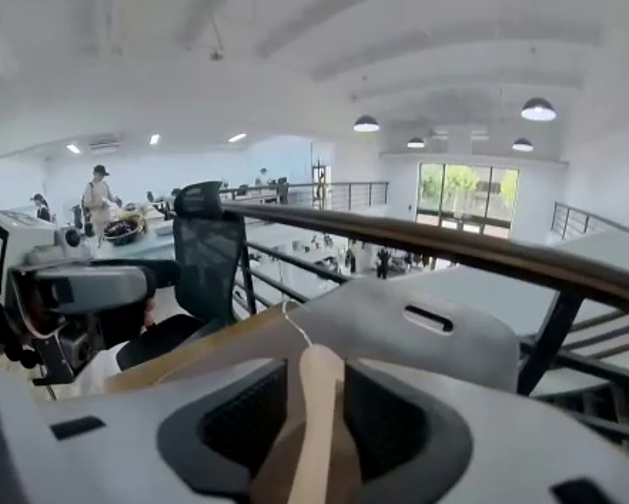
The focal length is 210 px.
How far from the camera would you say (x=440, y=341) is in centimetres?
23.3

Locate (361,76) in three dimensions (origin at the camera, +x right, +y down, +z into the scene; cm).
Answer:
(100.8, -375.8, 378.4)

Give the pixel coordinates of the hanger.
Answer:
(311, 441)

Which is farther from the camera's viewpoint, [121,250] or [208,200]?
[121,250]

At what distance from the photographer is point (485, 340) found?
0.688 ft

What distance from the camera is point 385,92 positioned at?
4.189 m

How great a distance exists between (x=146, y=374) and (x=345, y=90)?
19.422 feet

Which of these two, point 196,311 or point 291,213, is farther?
point 196,311

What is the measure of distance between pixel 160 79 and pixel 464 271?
15.744 feet

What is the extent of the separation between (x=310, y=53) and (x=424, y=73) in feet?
7.616

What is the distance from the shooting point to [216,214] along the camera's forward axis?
86.4 centimetres

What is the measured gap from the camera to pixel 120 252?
4.059 ft

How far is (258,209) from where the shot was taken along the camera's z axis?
37.29 inches

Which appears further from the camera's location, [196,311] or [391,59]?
[391,59]

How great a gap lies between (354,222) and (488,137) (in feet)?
21.154

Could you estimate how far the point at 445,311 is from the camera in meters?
0.269

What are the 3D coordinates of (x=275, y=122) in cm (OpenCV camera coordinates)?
(-80.9, -274.1, 408.4)

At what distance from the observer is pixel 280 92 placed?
3.798 metres
